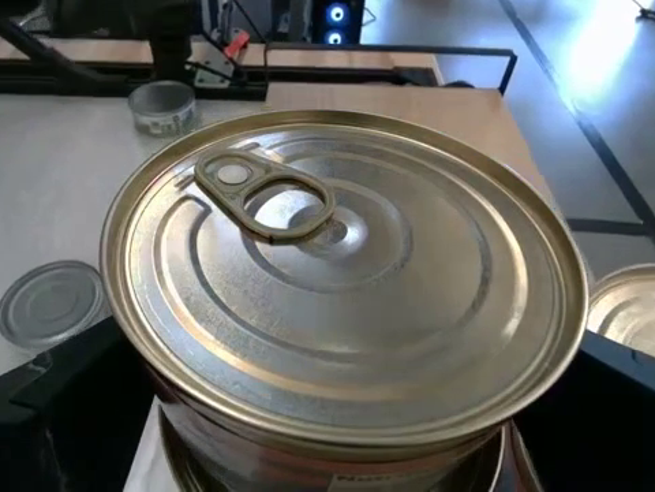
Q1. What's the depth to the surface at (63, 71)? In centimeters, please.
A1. 60.5 cm

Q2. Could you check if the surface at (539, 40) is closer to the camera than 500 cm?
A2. Yes

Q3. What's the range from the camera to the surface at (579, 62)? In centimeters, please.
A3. 278.5 cm

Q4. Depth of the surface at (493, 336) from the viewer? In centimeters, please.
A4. 7.6 cm

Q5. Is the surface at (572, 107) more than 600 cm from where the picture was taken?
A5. No

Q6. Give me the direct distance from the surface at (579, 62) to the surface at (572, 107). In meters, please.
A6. 0.600 m

